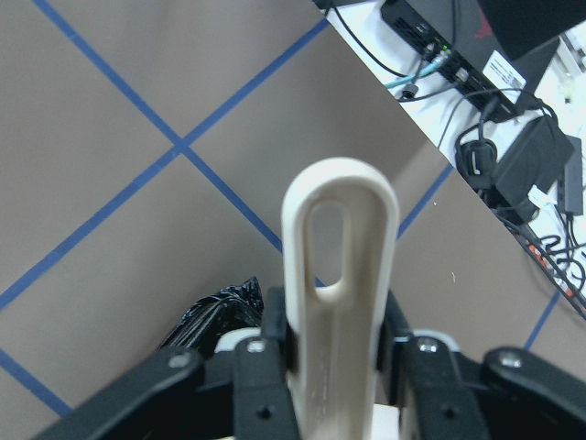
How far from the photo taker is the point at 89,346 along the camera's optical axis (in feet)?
1.240

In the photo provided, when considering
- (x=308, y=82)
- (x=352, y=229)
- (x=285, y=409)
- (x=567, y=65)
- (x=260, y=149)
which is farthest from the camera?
(x=567, y=65)

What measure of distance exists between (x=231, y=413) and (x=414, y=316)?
0.430m

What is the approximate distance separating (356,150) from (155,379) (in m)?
0.444

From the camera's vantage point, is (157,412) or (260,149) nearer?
(157,412)

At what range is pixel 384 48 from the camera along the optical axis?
0.664m

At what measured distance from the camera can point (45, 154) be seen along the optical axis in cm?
39.2

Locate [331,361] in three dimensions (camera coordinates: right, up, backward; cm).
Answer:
(1.3, -5.3, -15.7)

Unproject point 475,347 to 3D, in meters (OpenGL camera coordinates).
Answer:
(0.225, -0.162, -0.533)

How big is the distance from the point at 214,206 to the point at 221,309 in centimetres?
10.6

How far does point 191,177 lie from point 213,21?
0.182 metres

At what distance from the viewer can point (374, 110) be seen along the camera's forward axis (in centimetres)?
53.1

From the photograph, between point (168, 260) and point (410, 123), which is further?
point (410, 123)

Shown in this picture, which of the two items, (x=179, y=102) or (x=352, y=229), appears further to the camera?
(x=179, y=102)

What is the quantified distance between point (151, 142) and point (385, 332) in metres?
0.361

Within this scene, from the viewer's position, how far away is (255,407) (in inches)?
3.41

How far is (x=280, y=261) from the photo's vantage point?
45.6 cm

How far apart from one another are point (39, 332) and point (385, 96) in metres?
0.457

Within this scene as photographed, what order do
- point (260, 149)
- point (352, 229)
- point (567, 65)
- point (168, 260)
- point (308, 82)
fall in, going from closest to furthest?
point (352, 229) < point (168, 260) < point (260, 149) < point (308, 82) < point (567, 65)

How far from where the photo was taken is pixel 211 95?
458mm

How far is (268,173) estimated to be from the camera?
46.6cm

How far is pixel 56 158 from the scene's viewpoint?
0.395 metres

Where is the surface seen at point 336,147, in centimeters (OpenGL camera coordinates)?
(4.7, 8.5, -50.3)
